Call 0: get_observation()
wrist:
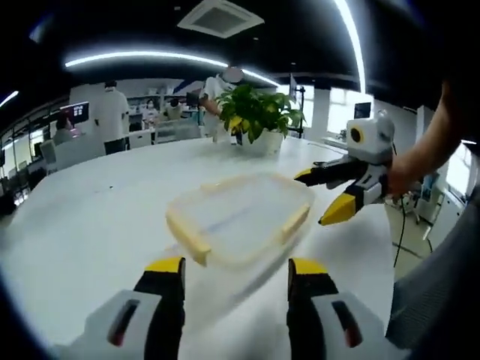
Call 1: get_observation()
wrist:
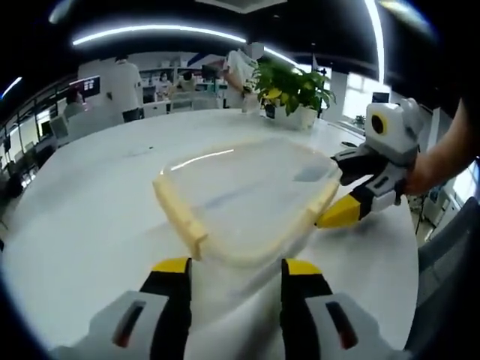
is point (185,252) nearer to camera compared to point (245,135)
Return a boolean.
True

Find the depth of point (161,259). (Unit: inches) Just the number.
4.9

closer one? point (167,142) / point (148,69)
point (167,142)

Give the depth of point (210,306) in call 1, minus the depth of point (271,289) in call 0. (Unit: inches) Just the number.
-1.9

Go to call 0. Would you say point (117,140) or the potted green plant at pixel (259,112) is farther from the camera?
point (117,140)

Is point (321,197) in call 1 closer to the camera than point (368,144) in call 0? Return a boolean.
True

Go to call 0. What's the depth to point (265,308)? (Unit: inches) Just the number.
4.7

